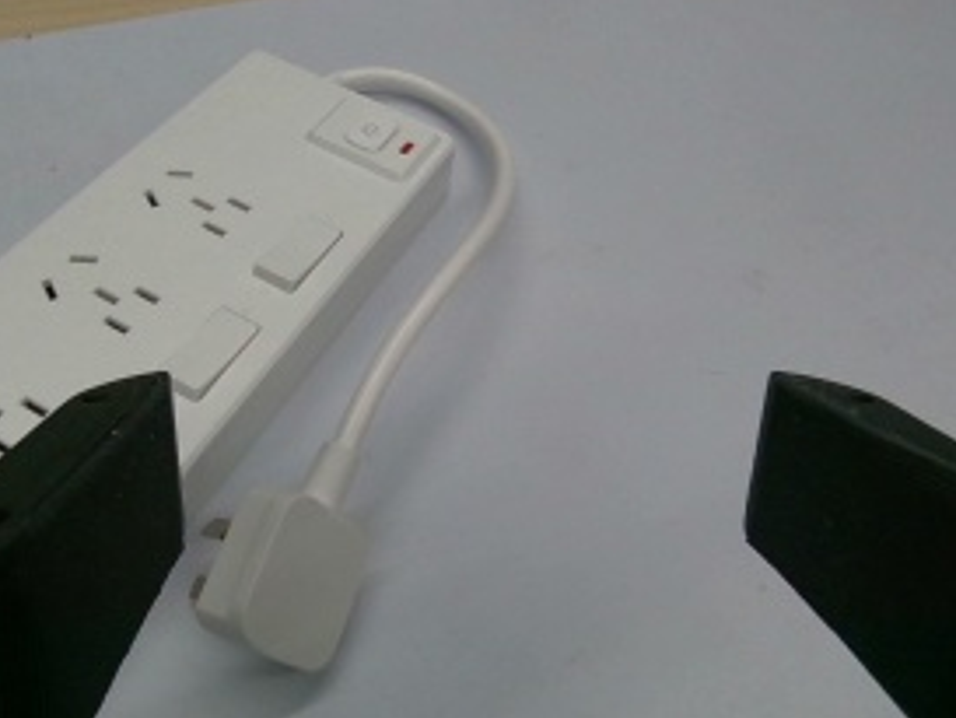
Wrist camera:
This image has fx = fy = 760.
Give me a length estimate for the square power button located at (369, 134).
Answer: 0.037 m
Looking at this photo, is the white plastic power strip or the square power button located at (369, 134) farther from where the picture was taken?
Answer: the square power button
